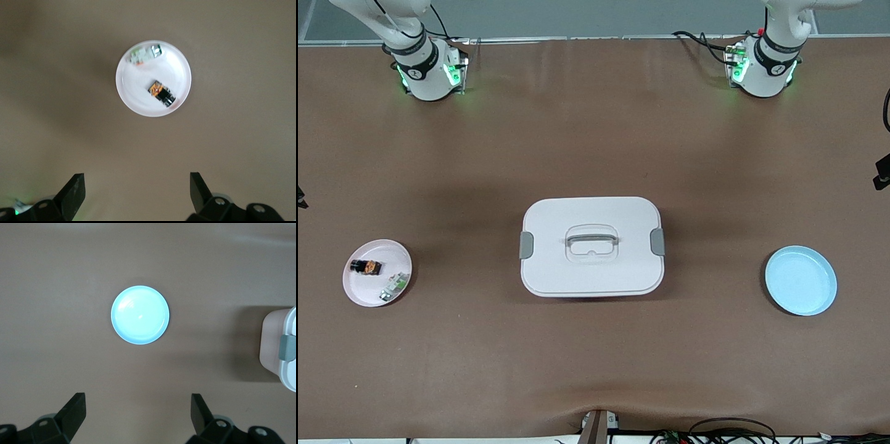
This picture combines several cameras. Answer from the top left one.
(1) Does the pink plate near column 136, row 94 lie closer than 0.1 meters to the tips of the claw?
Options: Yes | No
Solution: No
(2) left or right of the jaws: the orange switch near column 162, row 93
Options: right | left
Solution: right
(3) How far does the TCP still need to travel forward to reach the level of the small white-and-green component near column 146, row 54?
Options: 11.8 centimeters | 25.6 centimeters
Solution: 25.6 centimeters
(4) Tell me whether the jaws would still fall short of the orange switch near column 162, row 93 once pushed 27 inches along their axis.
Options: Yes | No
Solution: No
